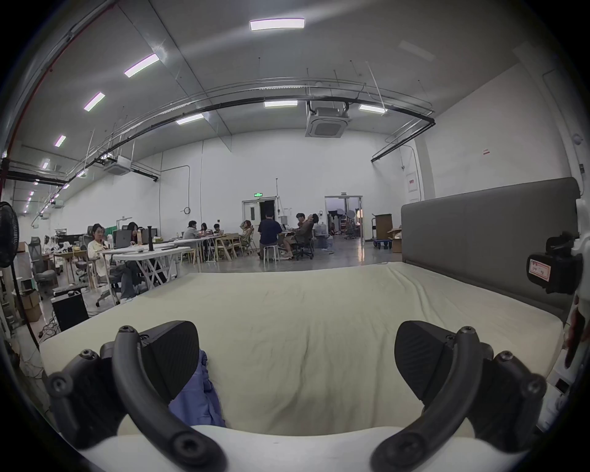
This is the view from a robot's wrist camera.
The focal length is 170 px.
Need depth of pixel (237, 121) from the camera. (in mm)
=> Maybe 5942 millimeters.
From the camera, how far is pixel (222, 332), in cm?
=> Estimated at 54.2 centimeters.
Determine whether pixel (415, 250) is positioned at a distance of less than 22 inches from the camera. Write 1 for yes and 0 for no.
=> 0
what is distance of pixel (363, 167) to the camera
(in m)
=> It's 7.258 meters away.
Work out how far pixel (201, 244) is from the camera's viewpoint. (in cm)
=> About 477.5 centimeters.
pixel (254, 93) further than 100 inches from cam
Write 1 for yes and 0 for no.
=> 1
